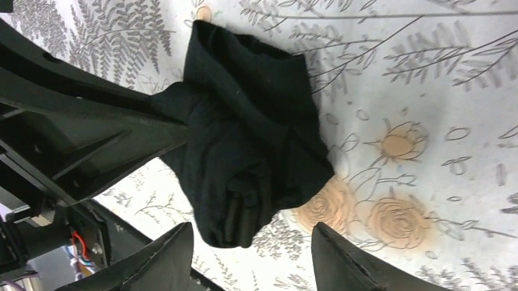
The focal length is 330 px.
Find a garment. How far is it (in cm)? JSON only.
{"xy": [250, 165], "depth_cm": 15.8}
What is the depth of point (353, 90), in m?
0.152
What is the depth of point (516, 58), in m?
0.113
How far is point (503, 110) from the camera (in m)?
0.119
